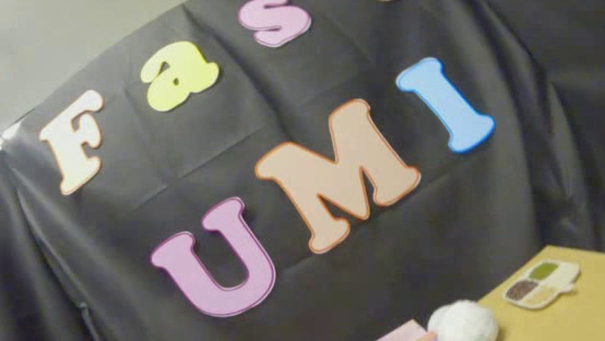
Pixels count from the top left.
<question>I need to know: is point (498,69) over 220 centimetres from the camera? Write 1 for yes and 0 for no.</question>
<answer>0</answer>
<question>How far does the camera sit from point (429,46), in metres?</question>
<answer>1.014 metres.</answer>
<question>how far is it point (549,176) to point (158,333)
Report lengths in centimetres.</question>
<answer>The distance is about 127.8 centimetres.</answer>
